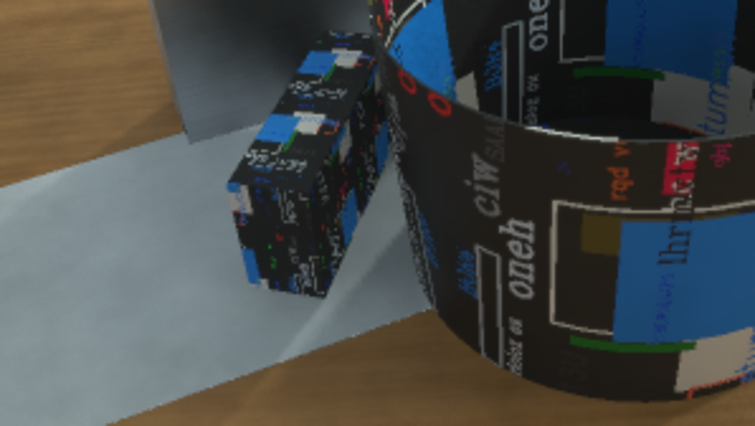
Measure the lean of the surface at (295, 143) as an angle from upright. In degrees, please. Roughly 90°.
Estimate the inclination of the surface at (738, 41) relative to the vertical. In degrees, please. Roughly 4°.
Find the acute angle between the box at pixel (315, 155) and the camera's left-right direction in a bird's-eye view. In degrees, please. Roughly 73°.
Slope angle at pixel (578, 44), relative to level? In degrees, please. Roughly 86°.
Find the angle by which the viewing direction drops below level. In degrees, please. Roughly 41°.
